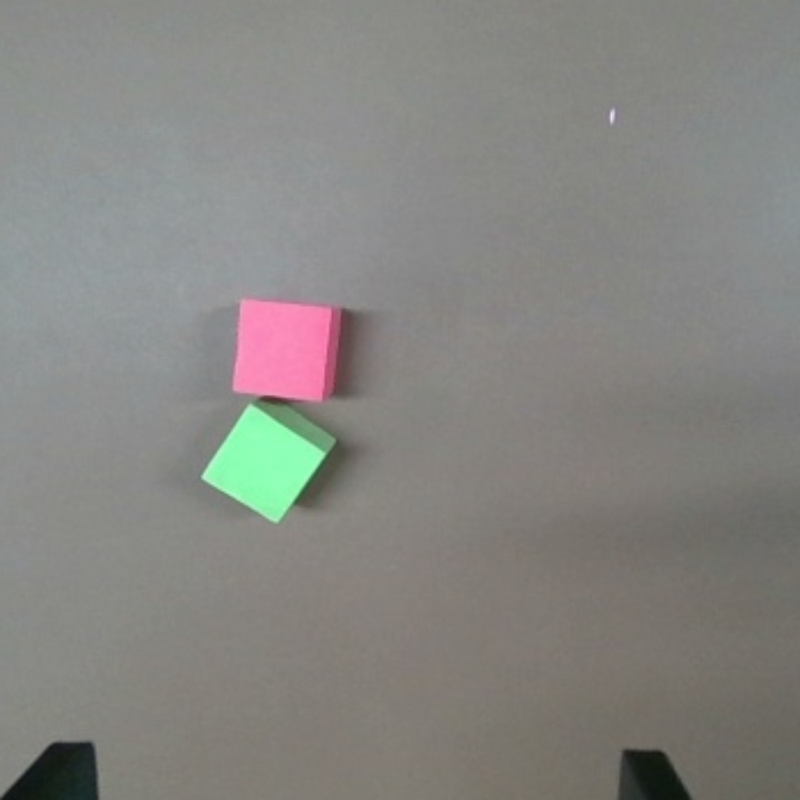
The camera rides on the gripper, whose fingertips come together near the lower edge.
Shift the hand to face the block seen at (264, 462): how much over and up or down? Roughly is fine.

Left: 91 mm and up: 23 mm

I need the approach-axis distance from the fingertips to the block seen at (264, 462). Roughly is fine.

Approx. 423 mm

